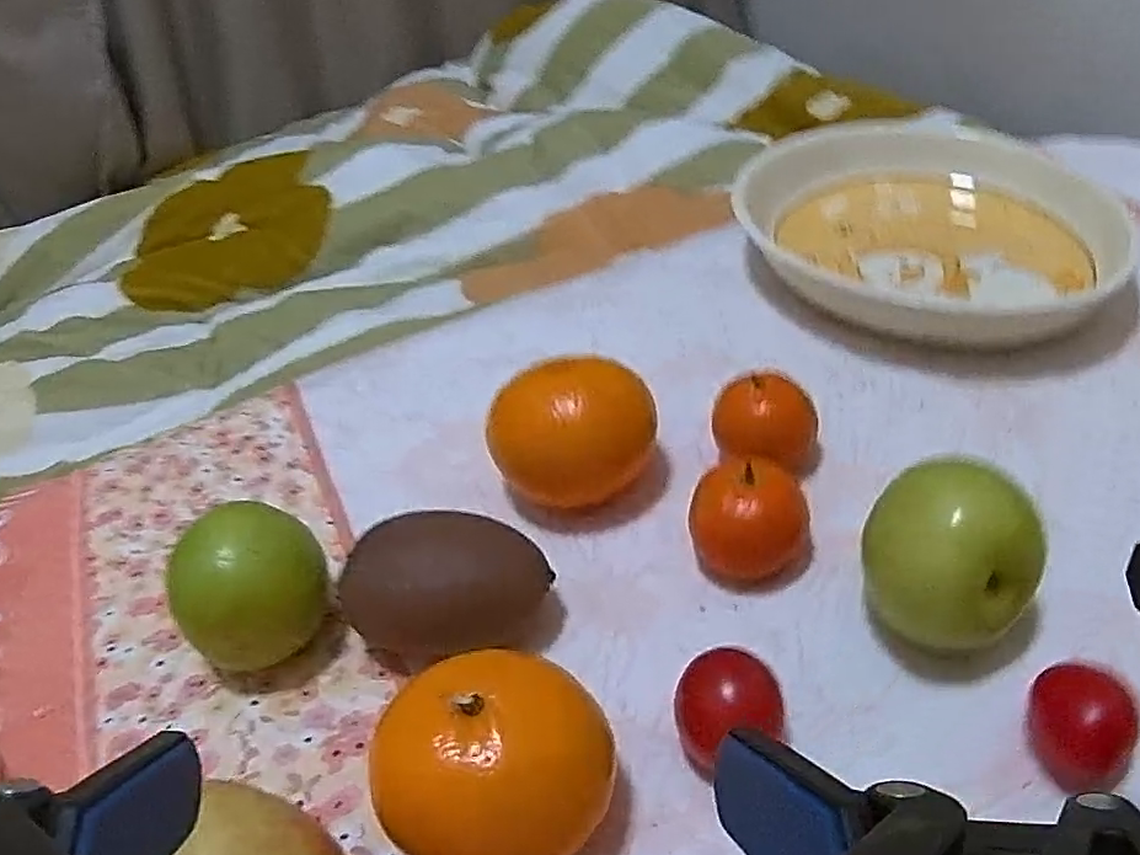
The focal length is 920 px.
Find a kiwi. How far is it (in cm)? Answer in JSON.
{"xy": [433, 582], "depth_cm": 27.0}
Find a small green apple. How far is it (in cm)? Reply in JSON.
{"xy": [952, 543], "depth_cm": 21.9}
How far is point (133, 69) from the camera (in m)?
1.137
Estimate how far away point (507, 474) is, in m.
0.309
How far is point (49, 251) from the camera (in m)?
1.082
